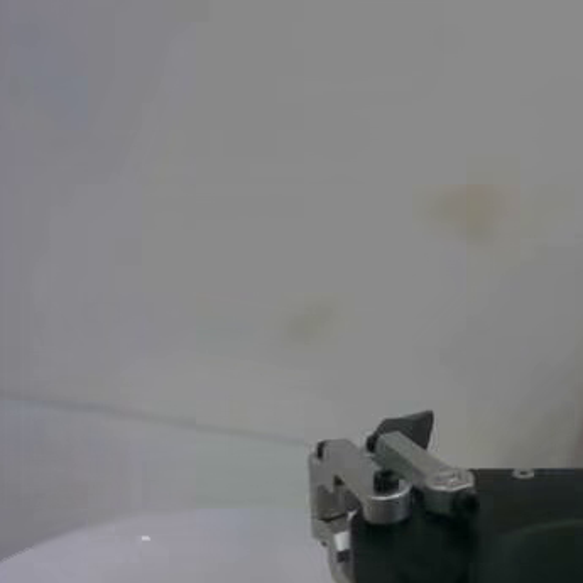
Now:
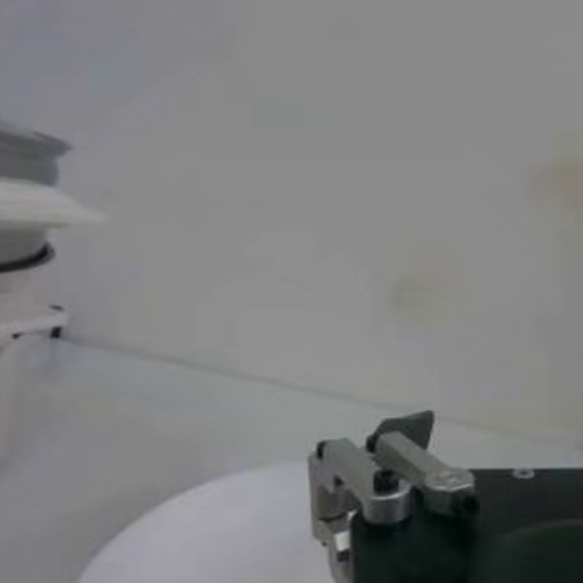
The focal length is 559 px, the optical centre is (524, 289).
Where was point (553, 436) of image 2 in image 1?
[457, 463]
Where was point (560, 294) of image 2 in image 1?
[460, 321]
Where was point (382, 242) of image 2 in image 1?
[274, 272]
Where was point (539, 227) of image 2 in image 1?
[438, 254]
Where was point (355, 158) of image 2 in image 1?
[244, 186]
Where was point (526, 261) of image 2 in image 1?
[425, 288]
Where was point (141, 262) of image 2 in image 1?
[4, 297]
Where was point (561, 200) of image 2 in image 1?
[460, 227]
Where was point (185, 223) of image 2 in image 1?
[56, 256]
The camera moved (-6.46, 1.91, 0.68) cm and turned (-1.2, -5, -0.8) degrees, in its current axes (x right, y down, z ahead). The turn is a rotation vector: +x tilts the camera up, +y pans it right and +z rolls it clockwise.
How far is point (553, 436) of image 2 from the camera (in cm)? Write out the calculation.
In image 1: (457, 463)
Lens distortion: small
Corrected for the turn = (457, 463) rotated by (1.2, 5, 0.8) degrees = (504, 449)
Shift in x = 504 − 553 = -49 px
Pixels from centre = 504 − 524 = -20 px
Depth = (focal length × move right − pixels from centre × move ahead) ÷ shift = (559 × (-6.46) − (-20) × 0.68) ÷ (-49) = (-3611.14 − (-13.6)) ÷ (-49) = -3597.54 ÷ (-49) = 73.4 cm
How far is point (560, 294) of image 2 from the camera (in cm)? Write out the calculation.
In image 1: (460, 321)
Lens distortion: small
Corrected for the turn = (460, 321) rotated by (1.2, 5, 0.8) degrees = (509, 309)
Shift in x = 509 − 560 = -51 px
Pixels from centre = 509 − 524 = -15 px
Depth = (focal length × move right − pixels from centre × move ahead) ÷ shift = (559 × (-6.46) − (-15) × 0.68) ÷ (-51) = (-3611.14 − (-10.2)) ÷ (-51) = -3600.94 ÷ (-51) = 70.6 cm
